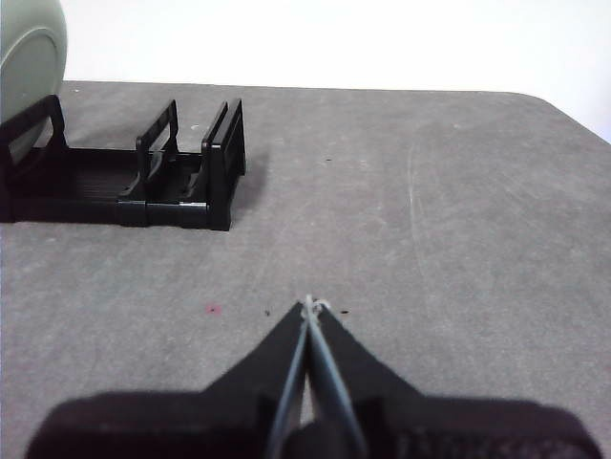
Measured in 3D, the distance from point x=243, y=151 to point x=241, y=24 is 12.7 inches.
Measured in 3D, the distance from point x=301, y=84 to point x=233, y=135 is 14.4 inches.
Measured in 3D, the distance from point x=495, y=383 to point x=495, y=44 is 23.9 inches.
The photo places point x=241, y=24 at a depth of 26.2 inches.
In terms of distance to the camera, between point x=233, y=135 and point x=301, y=84 the larger belongs to point x=301, y=84.
From where the picture was taken, point x=243, y=151 is about 17.6 inches away.
Looking through the camera, point x=495, y=44 is about 27.0 inches away.
